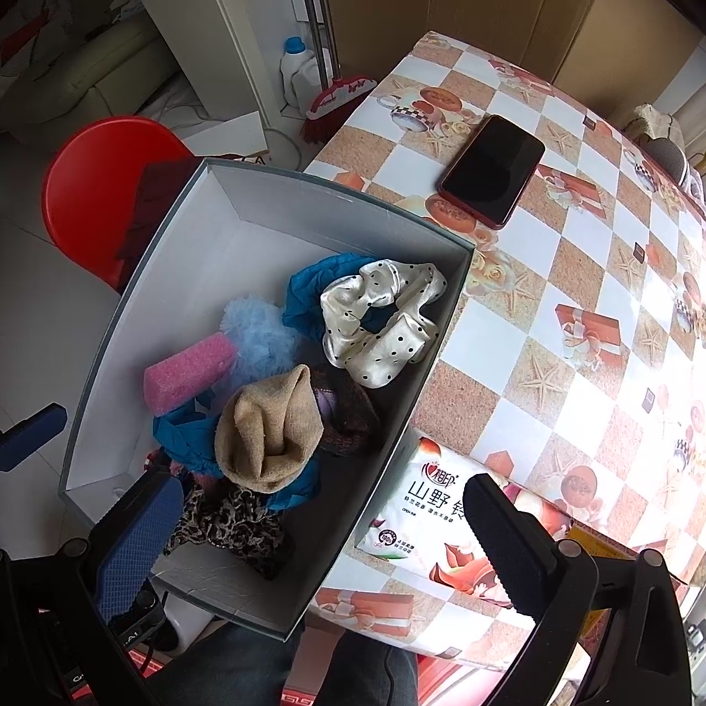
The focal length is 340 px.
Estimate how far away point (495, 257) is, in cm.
27.6
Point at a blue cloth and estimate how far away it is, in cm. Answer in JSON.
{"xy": [301, 312], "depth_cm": 24.3}
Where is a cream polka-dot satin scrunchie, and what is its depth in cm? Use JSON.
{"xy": [372, 360], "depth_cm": 19.3}
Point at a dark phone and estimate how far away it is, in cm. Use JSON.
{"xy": [485, 180], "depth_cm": 27.1}
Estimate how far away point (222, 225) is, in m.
0.276
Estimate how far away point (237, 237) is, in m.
0.299
